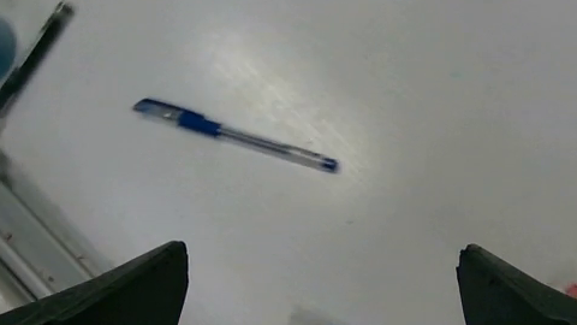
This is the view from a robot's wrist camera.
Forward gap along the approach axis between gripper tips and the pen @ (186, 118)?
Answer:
0.165 meters.
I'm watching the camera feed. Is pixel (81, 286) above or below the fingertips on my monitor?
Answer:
Below.
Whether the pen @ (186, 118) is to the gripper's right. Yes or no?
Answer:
No.
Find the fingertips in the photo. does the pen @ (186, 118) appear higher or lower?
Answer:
Higher.
